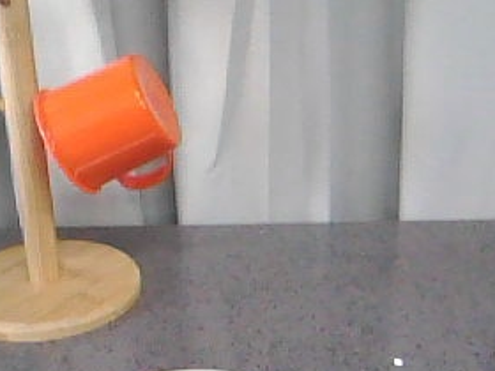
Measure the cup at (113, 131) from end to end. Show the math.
True span ≈ 8.2 cm
Opposite edges: (52, 157), (171, 107)
Apparent span = √((171 - 52)² + (157 - 107)²) = 129 px
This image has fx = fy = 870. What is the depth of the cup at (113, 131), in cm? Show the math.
Distance from the camera = focal length × true span / apparent span = 870 × 8.2 / 129 = 55.3 cm
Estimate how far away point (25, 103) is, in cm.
55.0
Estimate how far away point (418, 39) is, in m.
0.65
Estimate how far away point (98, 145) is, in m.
0.53
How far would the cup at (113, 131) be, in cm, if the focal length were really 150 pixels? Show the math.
Distance from the camera = focal length × true span / apparent span = 150 × 8.2 / 129 = 9.5 cm
